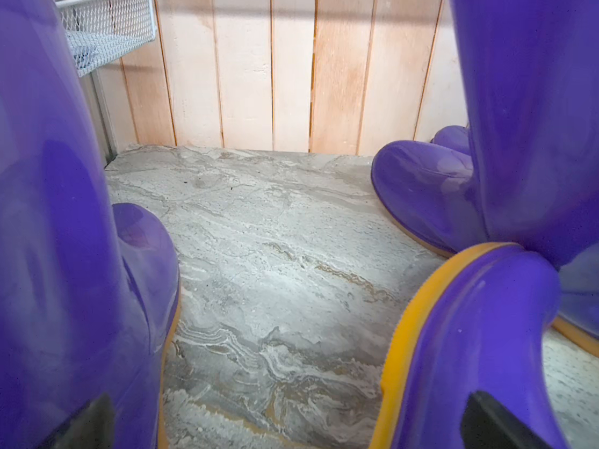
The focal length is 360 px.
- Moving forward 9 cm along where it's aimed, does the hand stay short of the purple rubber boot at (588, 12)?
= no
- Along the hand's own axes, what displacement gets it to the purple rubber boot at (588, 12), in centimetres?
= right 9.7; up 8.7; forward 6.7
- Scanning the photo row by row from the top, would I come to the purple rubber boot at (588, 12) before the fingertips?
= yes
